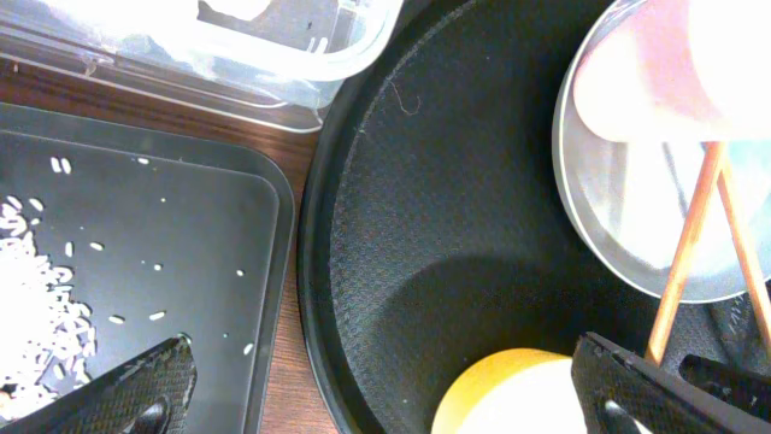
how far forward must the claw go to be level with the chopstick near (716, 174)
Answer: about 11.8cm
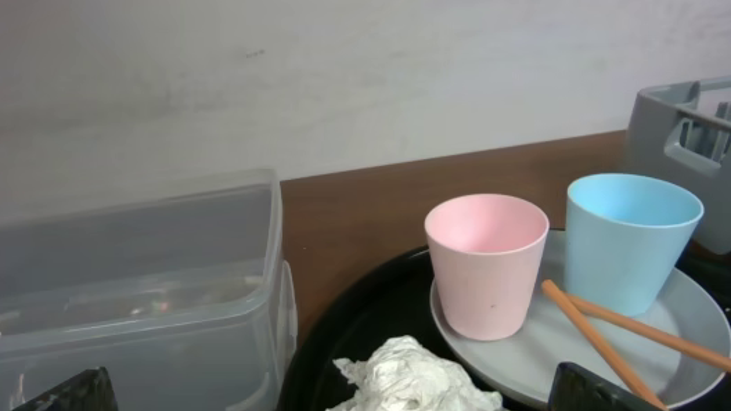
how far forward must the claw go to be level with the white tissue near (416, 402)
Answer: about 10.7cm
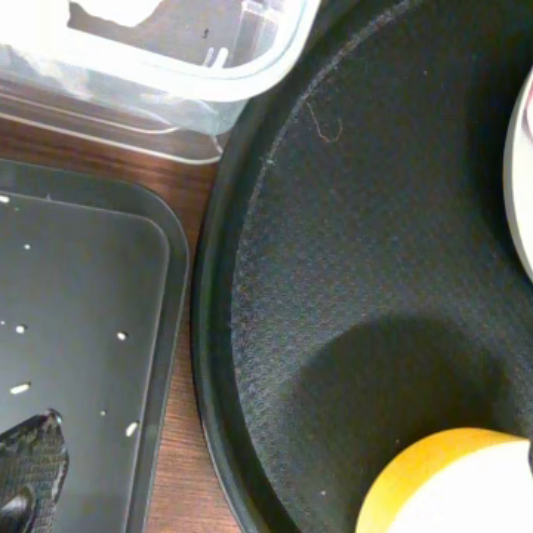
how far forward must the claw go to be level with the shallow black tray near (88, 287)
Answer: about 9.8cm
